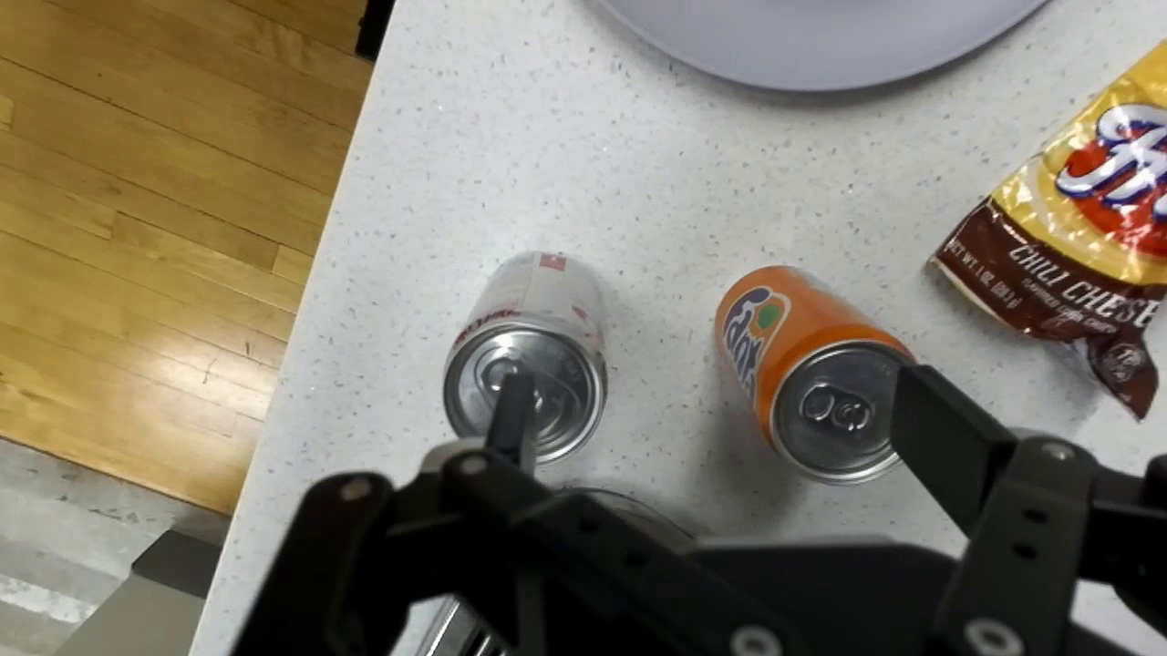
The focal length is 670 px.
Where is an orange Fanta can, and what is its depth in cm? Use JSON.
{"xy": [803, 323], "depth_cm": 23.6}
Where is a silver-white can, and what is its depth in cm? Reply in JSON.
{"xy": [537, 292], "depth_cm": 24.2}
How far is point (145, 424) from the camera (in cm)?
130.0
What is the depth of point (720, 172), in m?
0.302
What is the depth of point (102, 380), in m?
1.270
